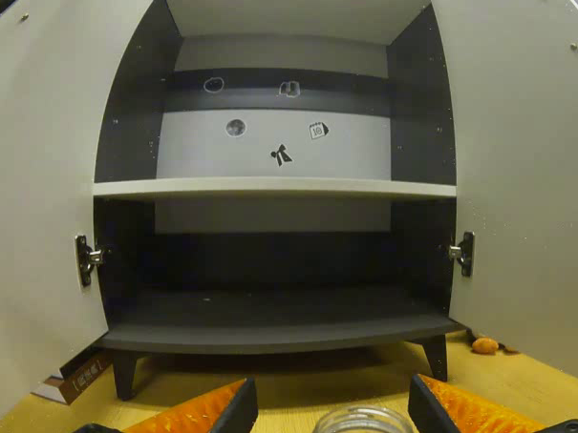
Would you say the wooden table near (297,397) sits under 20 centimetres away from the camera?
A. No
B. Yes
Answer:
A
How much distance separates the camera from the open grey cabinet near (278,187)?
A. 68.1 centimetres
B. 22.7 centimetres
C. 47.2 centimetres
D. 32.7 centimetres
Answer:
D
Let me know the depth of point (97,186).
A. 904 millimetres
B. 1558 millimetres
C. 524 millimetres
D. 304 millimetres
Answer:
D
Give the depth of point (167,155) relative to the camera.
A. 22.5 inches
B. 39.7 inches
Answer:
A
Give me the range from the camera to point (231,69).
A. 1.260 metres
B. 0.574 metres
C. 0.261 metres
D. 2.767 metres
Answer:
B
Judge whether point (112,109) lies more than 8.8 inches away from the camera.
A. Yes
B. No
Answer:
A
